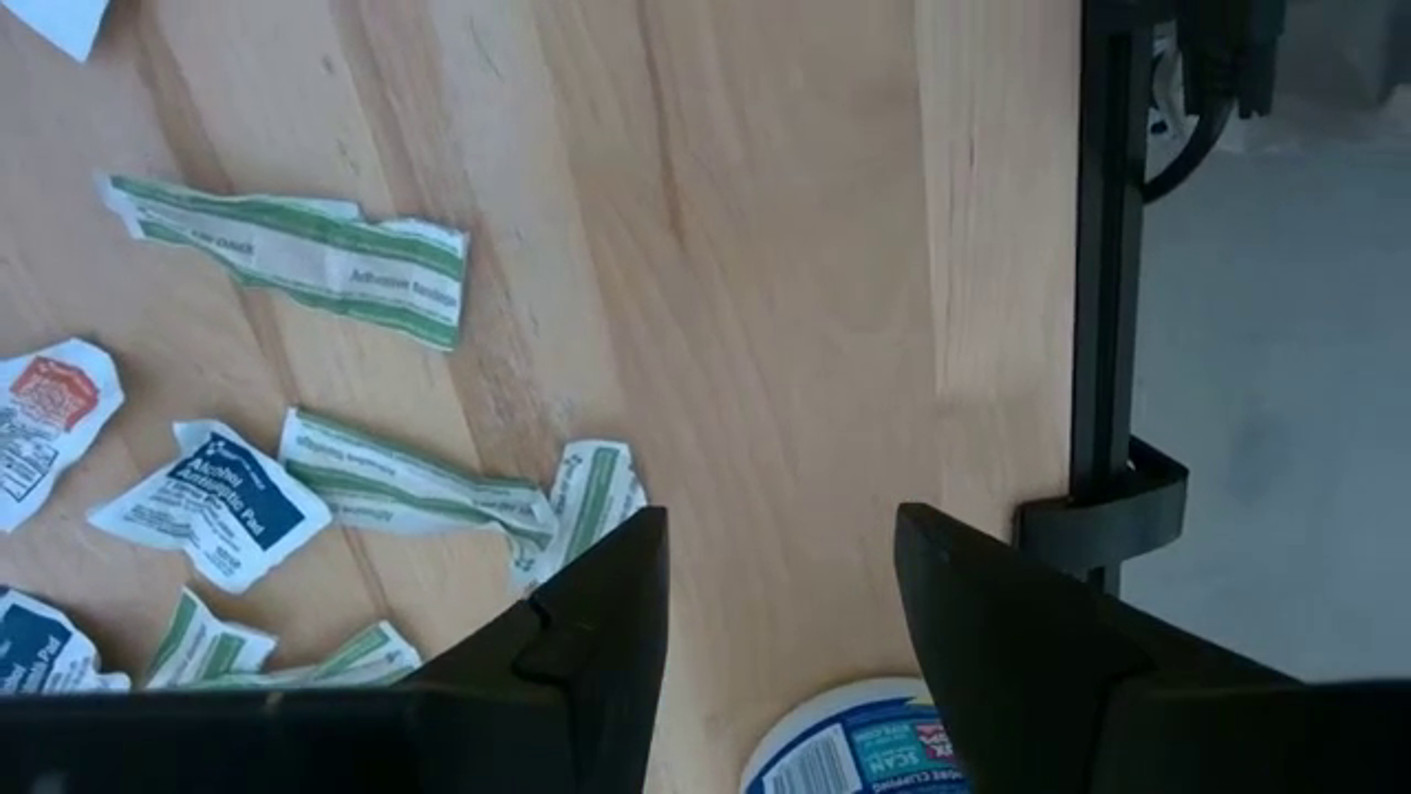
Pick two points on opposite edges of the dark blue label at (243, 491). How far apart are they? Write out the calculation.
True span: about 3.3 cm
Endpoints: (194, 452), (291, 528)
Span in pixels = sqrt((291 - 194)^2 + (528 - 452)^2) = 123 px
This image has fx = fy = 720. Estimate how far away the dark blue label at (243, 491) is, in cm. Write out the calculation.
Depth = focal length * true span / span in pixels = 720 * 3.3 / 123 = 19.3 cm
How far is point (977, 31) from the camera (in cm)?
17.9
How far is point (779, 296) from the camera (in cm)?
20.1
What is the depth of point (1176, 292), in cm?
22.1
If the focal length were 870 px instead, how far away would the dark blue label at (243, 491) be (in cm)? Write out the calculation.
Depth = focal length * true span / span in pixels = 870 * 3.3 / 123 = 23.3 cm
